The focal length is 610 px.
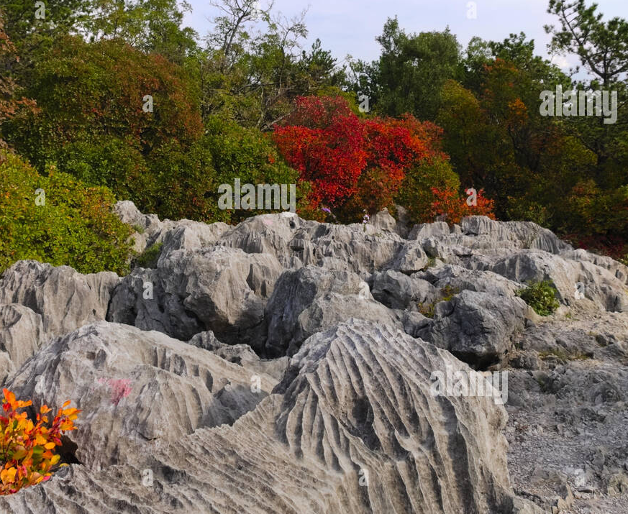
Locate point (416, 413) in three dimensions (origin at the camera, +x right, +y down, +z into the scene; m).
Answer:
(0.61, 0.95, 3.80)

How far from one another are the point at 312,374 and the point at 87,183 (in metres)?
10.6

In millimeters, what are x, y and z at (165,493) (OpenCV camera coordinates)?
(-737, 1167, 2981)

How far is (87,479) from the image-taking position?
305cm

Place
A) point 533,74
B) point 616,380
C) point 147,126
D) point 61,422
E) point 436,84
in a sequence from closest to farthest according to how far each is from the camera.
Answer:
point 61,422, point 616,380, point 147,126, point 533,74, point 436,84

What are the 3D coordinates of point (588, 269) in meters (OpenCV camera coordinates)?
(4.62, 0.19, 10.78)

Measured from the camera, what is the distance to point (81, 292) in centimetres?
826

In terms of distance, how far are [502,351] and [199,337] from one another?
11.9ft

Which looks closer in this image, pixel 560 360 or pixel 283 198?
pixel 560 360

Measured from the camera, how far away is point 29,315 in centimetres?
678

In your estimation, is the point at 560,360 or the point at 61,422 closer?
the point at 61,422

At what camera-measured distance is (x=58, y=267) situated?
8.25m

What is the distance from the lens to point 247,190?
15.0 meters

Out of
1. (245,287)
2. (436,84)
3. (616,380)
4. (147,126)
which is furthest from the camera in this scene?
(436,84)

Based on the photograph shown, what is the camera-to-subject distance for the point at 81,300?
825cm

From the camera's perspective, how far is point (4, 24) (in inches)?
638

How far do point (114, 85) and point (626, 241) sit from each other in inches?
514

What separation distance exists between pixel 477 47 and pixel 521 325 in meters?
29.8

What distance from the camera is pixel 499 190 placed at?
18.9 meters

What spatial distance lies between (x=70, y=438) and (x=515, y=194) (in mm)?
16473

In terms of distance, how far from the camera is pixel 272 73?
23.7 m

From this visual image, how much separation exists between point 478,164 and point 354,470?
16.9m

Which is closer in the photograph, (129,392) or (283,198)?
(129,392)
